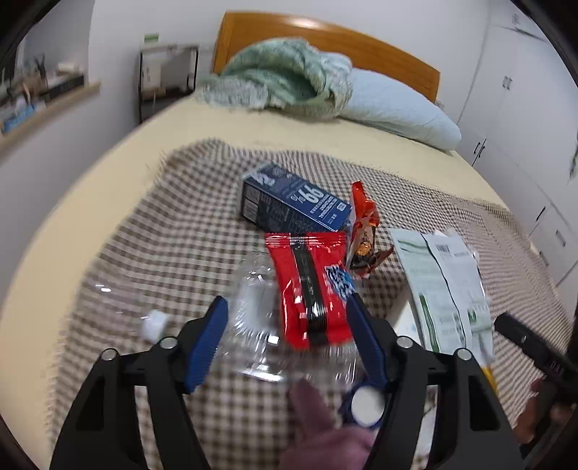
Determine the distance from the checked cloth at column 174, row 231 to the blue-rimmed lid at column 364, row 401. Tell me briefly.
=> Roughly 275 millimeters.
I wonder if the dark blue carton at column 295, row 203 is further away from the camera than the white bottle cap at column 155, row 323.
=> yes
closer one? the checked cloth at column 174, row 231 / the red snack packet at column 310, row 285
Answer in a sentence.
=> That's the red snack packet.
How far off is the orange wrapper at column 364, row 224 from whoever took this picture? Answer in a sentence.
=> The camera is 244 millimeters from the orange wrapper at column 364, row 224.
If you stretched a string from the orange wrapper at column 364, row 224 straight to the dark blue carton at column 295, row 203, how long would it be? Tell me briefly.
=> ~84 millimeters
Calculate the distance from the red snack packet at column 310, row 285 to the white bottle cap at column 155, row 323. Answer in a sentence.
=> The distance is about 140 millimeters.
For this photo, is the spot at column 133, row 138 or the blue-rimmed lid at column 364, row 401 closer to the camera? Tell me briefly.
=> The blue-rimmed lid at column 364, row 401, I think.
